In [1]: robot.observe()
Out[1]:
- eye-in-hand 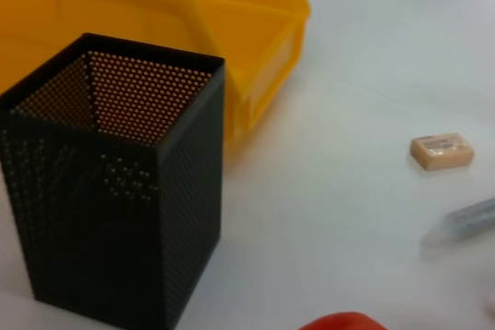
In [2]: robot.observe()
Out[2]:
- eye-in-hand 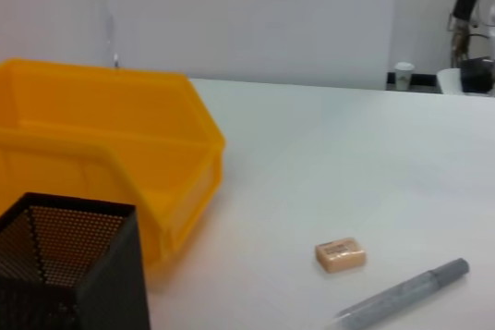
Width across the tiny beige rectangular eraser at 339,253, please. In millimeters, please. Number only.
23
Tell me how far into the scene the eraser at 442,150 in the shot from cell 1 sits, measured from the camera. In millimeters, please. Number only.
358
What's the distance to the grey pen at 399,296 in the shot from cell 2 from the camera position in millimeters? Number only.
389
